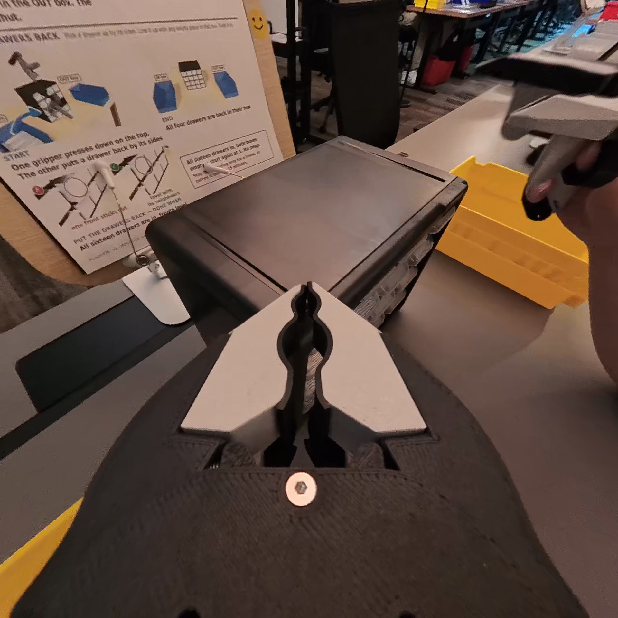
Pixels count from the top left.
In terms of depth, which comes first from the camera: the point at (94, 510) or the black cabinet at (317, 214)?

The nearer one is the point at (94, 510).

depth check: the yellow bin at (511, 234) vs the point at (68, 182), which is farther

The yellow bin at (511, 234) is deeper.

Camera-to-instruction poster at (110, 134) range?

It's roughly 24.1 centimetres from the lens.

what is distance of the point at (126, 327) to the camera

Somewhere near 38.7 centimetres.

From where the camera stands, is the point at (593, 574) or the point at (595, 406) closer?

The nearer one is the point at (593, 574).

If I'm looking through this camera, how far away is the point at (443, 84)?

Maybe 375.2 centimetres.

Guess how far the point at (404, 133) is from the lens.

Close to 267.2 centimetres.

